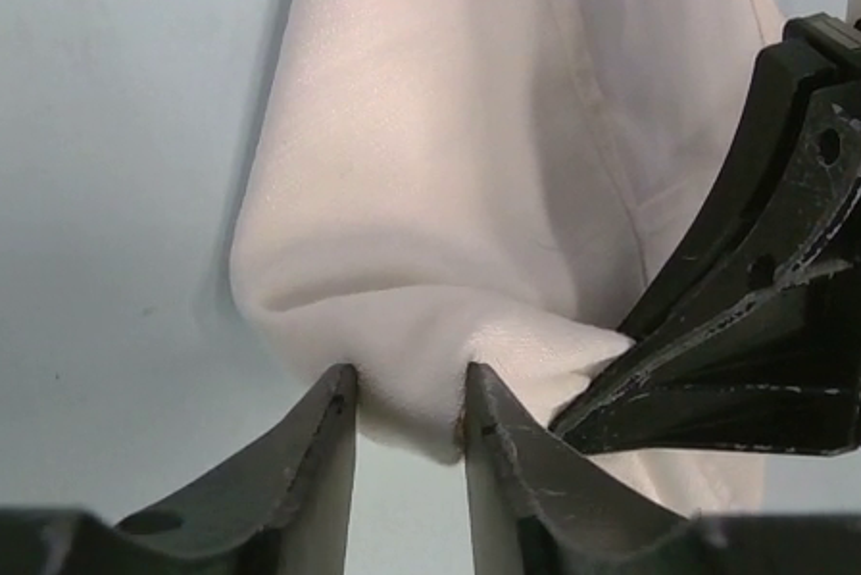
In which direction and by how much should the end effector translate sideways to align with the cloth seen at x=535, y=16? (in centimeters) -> right: 3.8 cm
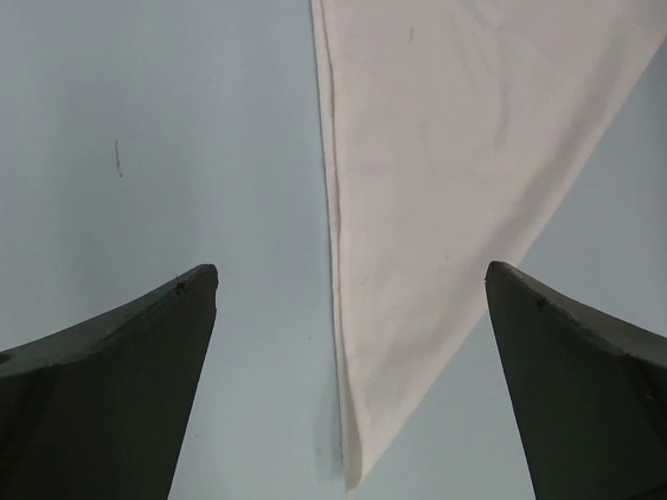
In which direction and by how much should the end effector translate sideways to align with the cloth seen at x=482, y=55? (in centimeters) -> right: 11.2 cm
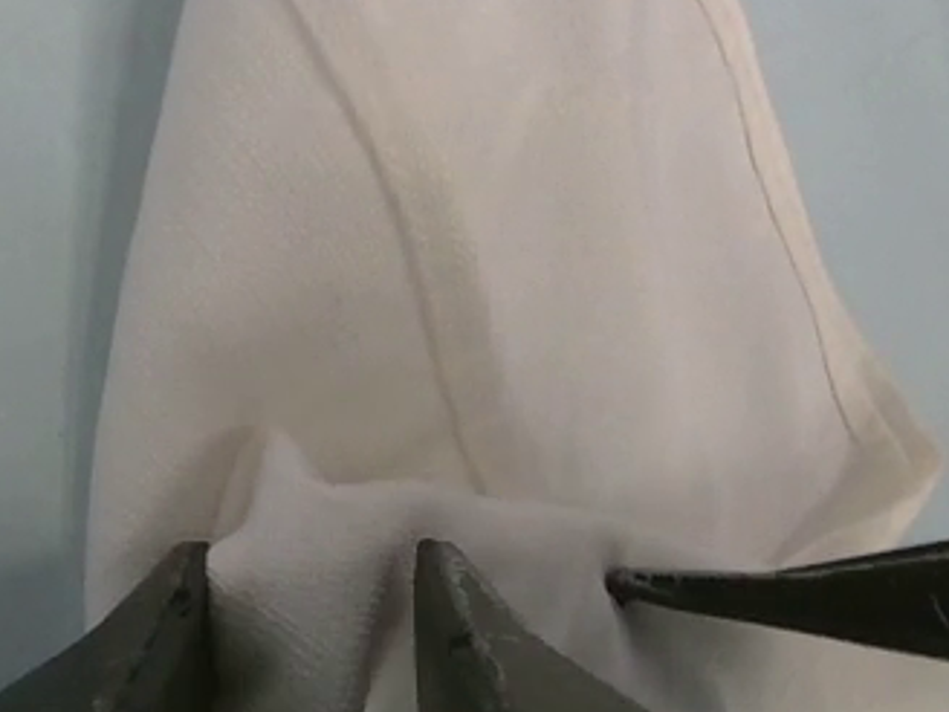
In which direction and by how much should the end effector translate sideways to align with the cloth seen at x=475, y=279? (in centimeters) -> right: 2.8 cm
